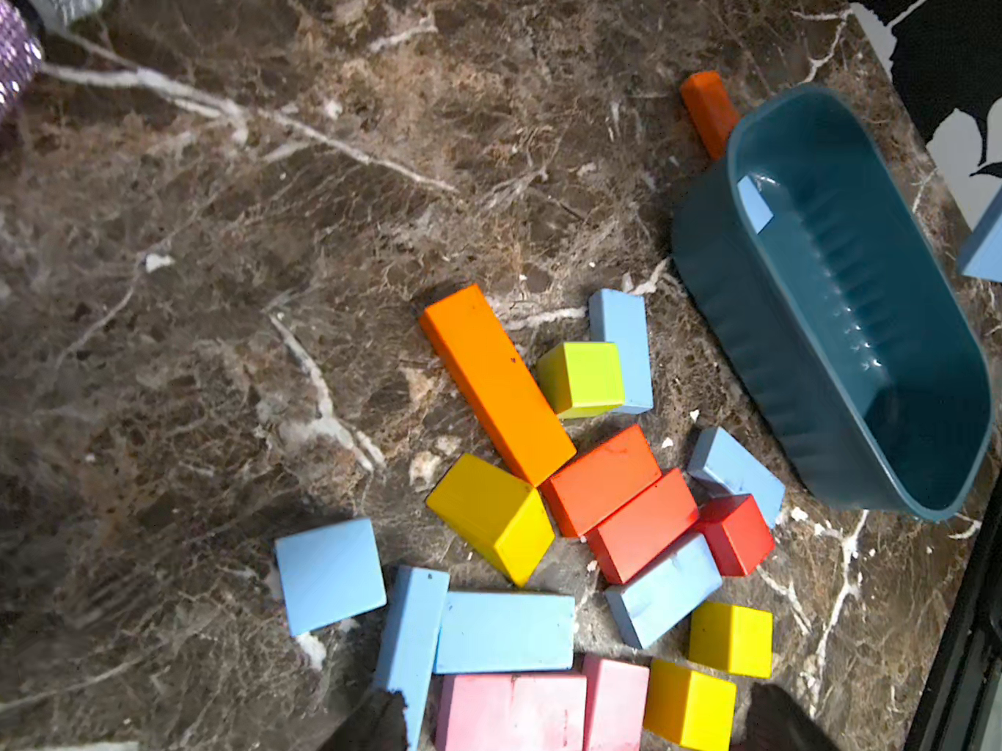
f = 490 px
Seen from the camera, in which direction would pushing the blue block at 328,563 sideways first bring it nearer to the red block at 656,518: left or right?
right
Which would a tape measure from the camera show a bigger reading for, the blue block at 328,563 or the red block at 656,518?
the red block
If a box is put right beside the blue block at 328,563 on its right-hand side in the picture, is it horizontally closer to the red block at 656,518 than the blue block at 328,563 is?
yes
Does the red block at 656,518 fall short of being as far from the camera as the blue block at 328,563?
no
